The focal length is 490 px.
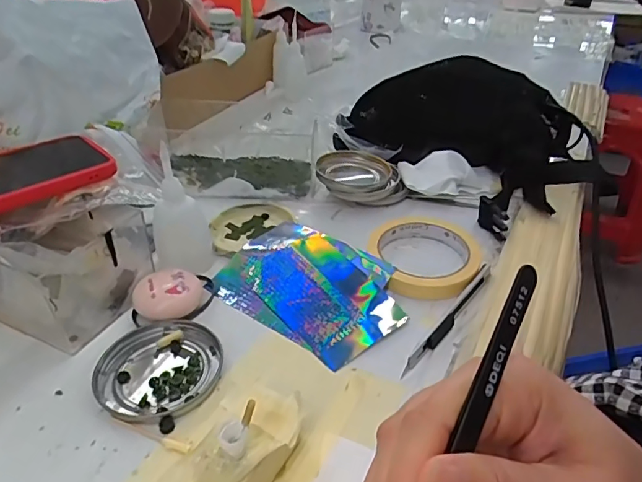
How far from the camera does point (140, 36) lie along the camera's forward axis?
535mm

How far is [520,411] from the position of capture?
15.8 cm

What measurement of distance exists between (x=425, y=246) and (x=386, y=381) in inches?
6.56

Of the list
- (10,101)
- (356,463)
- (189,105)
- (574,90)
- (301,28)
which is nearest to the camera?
(356,463)

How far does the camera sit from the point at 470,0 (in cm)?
179.7

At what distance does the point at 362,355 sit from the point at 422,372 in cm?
4.3

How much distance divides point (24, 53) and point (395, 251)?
359 mm

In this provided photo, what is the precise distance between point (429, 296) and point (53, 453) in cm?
27.1

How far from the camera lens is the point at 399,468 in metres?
0.15

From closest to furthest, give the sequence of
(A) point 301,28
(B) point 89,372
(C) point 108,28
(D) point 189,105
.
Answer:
(B) point 89,372, (C) point 108,28, (D) point 189,105, (A) point 301,28

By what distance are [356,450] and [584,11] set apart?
1611 millimetres

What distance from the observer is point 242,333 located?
0.36m

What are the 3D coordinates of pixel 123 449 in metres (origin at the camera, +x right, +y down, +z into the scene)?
(-0.114, 0.121, 0.290)

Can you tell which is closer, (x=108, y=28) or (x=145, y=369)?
(x=145, y=369)

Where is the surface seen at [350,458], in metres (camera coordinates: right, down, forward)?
(0.018, 0.127, 0.282)

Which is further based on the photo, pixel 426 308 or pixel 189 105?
pixel 189 105

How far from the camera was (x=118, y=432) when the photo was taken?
0.30 m

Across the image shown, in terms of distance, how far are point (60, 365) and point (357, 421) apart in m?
0.20

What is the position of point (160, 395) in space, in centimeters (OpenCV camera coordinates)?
(-10.2, 9.9, 31.8)

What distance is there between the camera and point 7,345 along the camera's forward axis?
0.35m

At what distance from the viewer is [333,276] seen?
15.49 inches

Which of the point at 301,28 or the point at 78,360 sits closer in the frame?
the point at 78,360

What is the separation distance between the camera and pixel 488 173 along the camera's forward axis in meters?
0.55
